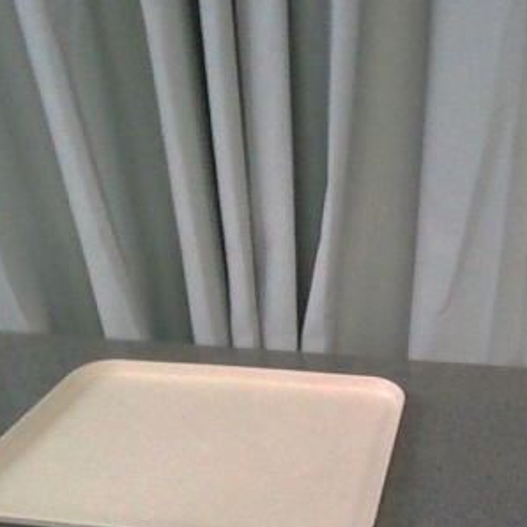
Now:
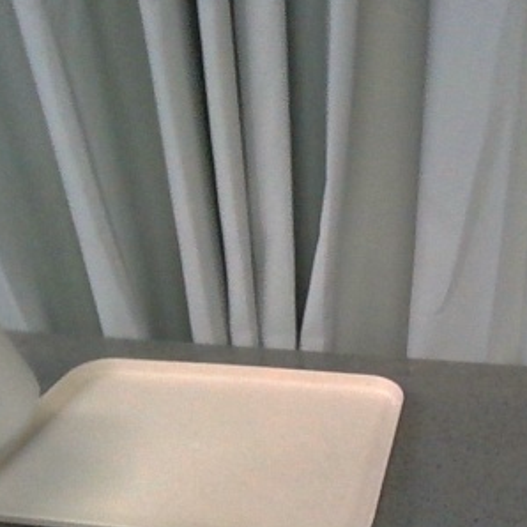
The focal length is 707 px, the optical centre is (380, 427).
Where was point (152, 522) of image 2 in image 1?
[154, 523]
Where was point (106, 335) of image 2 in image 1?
[108, 336]
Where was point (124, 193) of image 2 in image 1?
[126, 194]
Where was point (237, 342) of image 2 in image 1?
[239, 343]
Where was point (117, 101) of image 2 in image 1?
[119, 102]
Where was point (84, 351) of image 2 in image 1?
[85, 352]
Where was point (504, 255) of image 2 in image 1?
[506, 257]
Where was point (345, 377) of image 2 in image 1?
[346, 378]
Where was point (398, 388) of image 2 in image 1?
[399, 389]
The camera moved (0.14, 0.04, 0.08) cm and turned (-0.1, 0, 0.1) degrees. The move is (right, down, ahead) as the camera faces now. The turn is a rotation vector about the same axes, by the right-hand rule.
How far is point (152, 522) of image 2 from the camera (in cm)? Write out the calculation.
Match in image 1: (154, 523)
Lens distortion: small
Without the rotation = (154, 523) rotated by (0.1, 0, -0.1) degrees = (154, 522)
Disparity in x = 154 - 152 = 2 px, too small to triangulate
Estimated depth ~ 48.0 cm
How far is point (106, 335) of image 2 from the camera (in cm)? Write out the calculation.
Match in image 1: (108, 336)
Lens distortion: small
Without the rotation = (108, 336) rotated by (0.1, 0, -0.1) degrees = (108, 335)
Disparity in x = 108 - 106 = 2 px, too small to triangulate
Estimated depth ~ 72.8 cm
